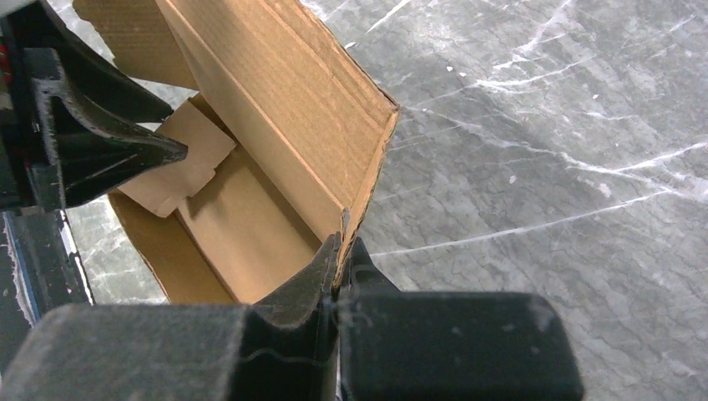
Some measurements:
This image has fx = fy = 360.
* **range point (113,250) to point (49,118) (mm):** 214
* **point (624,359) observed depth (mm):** 208
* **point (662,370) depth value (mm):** 203
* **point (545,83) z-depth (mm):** 246
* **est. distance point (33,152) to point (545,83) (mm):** 297
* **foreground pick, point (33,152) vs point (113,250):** point (33,152)
